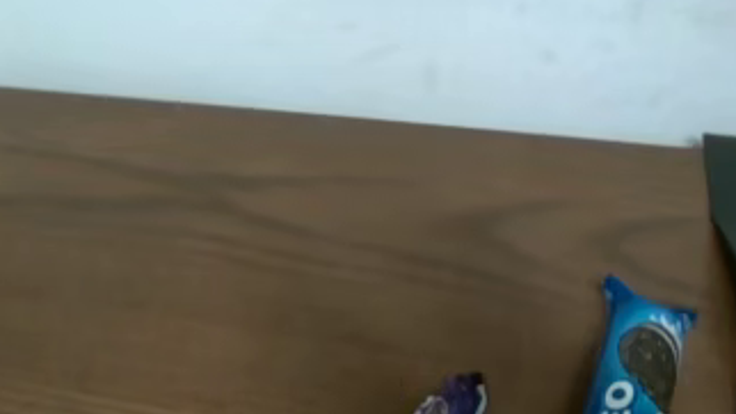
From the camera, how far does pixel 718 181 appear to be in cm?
53.0

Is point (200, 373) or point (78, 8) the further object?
point (78, 8)

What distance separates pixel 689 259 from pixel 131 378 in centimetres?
36.2

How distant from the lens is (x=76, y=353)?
0.46 meters

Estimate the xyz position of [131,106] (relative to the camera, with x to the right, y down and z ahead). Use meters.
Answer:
(-0.204, -0.086, 0.629)

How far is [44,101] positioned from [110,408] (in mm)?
325

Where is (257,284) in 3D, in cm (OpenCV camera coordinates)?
(-7.5, 5.2, 49.3)

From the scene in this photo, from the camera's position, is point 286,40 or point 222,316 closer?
point 222,316

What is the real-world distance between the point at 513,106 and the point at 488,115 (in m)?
0.02

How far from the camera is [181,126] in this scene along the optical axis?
0.61 metres

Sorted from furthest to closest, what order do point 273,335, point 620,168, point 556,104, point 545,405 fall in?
1. point 556,104
2. point 620,168
3. point 273,335
4. point 545,405

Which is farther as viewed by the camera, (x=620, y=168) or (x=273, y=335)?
(x=620, y=168)

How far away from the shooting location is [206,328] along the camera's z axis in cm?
47.1

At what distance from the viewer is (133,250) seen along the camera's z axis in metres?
0.52

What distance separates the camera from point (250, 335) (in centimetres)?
46.6

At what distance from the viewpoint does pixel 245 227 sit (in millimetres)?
527

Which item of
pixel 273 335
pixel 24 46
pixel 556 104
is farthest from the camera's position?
pixel 24 46

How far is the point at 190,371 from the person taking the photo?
45.1 cm

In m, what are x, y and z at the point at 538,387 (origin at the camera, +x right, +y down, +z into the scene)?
(0.098, 0.104, 0.432)

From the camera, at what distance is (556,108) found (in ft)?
1.95

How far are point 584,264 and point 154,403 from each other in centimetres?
28.5

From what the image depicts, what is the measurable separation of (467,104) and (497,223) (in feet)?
0.43

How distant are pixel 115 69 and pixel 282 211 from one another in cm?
24.3
